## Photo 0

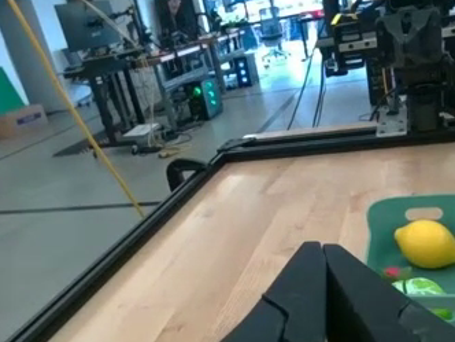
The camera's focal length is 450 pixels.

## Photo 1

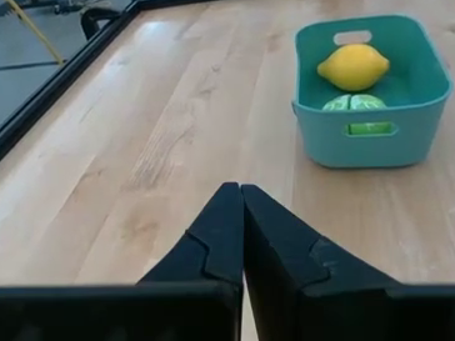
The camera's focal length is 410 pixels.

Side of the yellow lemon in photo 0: right.
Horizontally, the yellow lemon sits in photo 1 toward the right.
